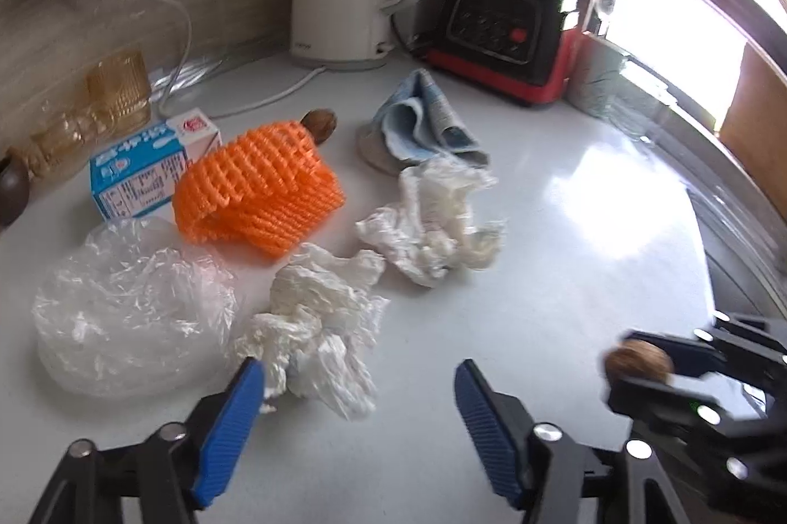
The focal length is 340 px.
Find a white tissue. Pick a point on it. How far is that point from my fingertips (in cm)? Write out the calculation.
Where the fingertips would meet: at (357, 372), depth ≈ 13.1 cm
White tissue: at (426, 234), depth ≈ 19.8 cm
Forward = object depth - fingertip depth = 19.8 - 13.1 = 6.7 cm
Right of the fingertips ≈ 4.1 cm
Down from the fingertips ≈ -6.5 cm
Straight-line distance = √(forward² + right² + down²) = √(6.7² + 4.1² + (-6.5)²) = 10.2 cm
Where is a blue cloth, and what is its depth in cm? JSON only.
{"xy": [417, 127], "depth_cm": 25.3}
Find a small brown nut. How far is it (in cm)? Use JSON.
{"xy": [634, 358], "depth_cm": 10.2}
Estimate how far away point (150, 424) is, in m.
0.136
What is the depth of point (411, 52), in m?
0.439
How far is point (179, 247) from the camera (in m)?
0.168
